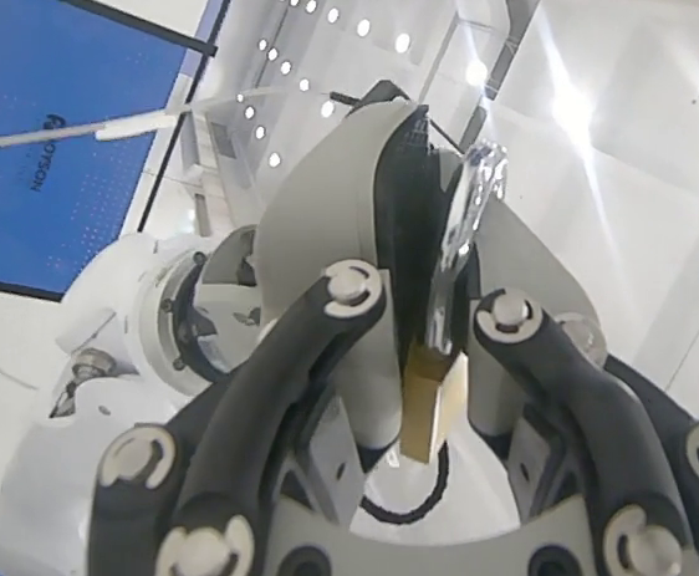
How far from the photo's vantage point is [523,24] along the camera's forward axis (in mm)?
7809

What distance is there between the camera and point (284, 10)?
10.053 meters

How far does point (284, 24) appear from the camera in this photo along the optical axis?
1023.0cm

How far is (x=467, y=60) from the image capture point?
8328 mm

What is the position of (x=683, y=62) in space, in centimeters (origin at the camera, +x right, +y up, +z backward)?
(373.3, 246.0, -588.3)

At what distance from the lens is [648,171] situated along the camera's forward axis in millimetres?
6380

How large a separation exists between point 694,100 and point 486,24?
3.434m

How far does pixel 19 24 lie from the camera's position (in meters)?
2.715

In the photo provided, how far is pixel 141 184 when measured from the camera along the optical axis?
3250 millimetres

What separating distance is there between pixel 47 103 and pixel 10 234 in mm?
696

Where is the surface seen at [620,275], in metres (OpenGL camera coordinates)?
(3.191, 0.097, -6.790)

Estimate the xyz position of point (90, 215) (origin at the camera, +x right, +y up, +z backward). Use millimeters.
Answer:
(-1318, 375, -3232)

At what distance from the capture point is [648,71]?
20.479ft

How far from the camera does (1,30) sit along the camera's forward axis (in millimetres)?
2714
